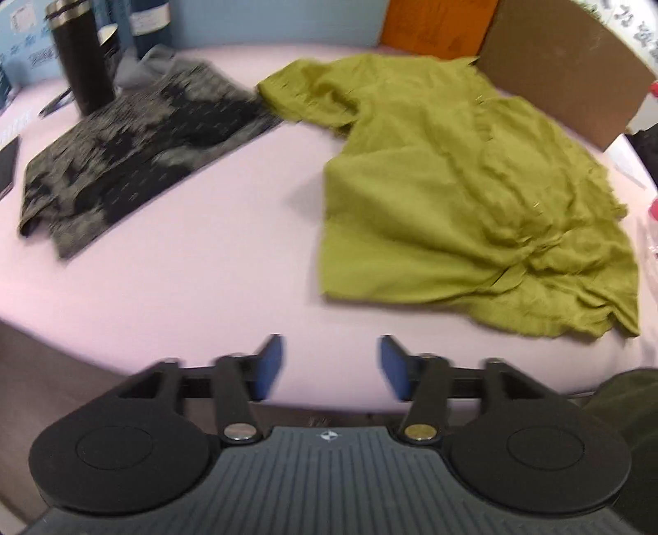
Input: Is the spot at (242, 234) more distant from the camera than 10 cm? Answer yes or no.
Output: Yes
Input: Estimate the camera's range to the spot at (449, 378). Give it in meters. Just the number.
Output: 0.084
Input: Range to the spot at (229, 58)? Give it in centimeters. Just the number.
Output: 39.5
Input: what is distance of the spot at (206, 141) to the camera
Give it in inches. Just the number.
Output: 11.2
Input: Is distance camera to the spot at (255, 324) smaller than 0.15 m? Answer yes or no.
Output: No
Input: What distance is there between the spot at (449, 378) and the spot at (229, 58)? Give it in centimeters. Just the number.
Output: 54.4
